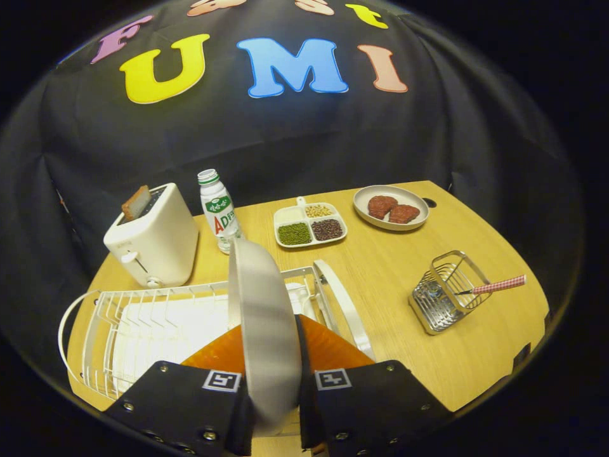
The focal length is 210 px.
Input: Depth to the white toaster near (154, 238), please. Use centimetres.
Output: 27.4
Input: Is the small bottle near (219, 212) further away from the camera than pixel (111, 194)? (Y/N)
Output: N
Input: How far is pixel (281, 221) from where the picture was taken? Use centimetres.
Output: 50.2
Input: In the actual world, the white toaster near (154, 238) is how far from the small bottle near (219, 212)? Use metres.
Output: 0.130
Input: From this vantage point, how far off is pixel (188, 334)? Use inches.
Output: 10.0
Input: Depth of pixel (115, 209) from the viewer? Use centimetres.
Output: 52.0
